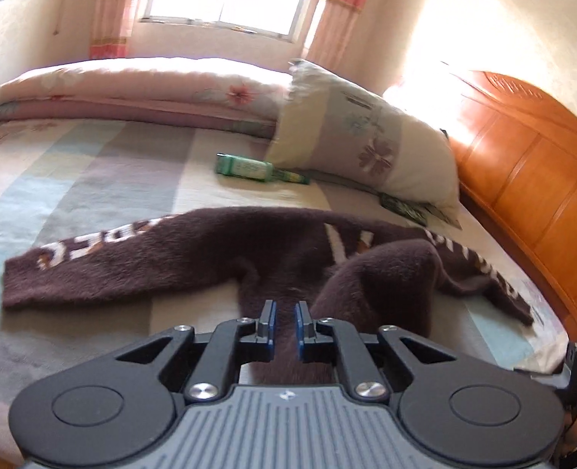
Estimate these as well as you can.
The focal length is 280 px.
larger camera distance the striped bed sheet @ 99,181 or the green bottle @ 259,170: The green bottle
Distance (the flowered pillow @ 366,143, the folded pink quilt @ 137,90): 70.4 centimetres
direct distance the fuzzy dark brown sweater @ 175,265–the striped bed sheet @ 99,181: 31.8 centimetres
the point at 218,374 / the green bottle @ 259,170 distance: 61.6 centimetres
measured distance the point at 442,129 to the point at 180,153: 101.7 centimetres
